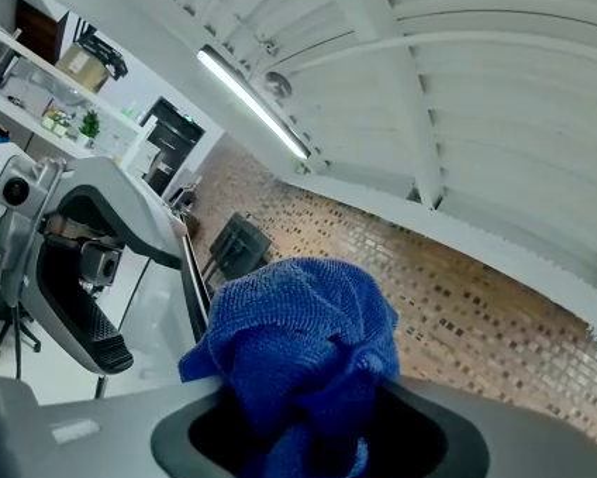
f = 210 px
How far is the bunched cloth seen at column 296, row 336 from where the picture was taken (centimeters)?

7.3 centimeters

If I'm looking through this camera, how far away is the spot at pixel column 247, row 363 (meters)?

0.073 meters

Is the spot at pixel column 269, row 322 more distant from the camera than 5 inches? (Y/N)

N

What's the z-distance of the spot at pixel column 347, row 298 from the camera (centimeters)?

8.4 centimeters

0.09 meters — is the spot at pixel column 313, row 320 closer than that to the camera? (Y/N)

Y

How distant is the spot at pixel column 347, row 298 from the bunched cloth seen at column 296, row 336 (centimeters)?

2.6 centimeters

